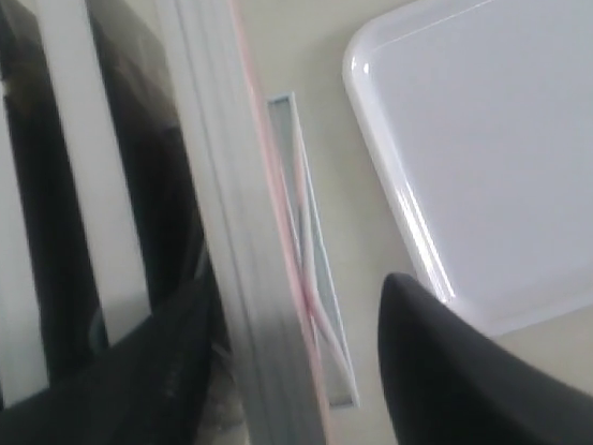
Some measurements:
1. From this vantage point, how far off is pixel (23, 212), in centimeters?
11.9 cm
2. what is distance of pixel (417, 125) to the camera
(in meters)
0.317 m
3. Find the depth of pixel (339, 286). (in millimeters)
325 mm
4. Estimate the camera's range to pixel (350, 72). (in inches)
12.5 in
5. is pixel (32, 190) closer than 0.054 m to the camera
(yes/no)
No
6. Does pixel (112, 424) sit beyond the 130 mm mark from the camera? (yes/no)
No
